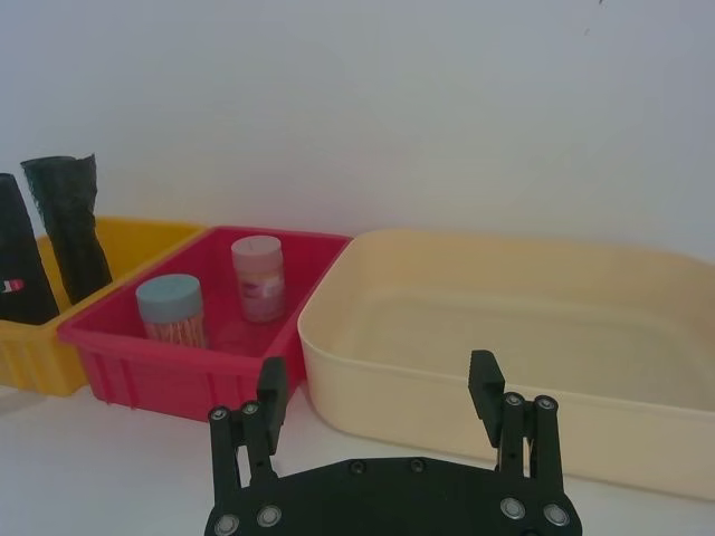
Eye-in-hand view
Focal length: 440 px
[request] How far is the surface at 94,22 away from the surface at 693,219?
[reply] 665 mm.
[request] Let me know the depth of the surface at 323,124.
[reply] 476 mm.
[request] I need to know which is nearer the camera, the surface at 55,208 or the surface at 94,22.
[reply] The surface at 55,208.
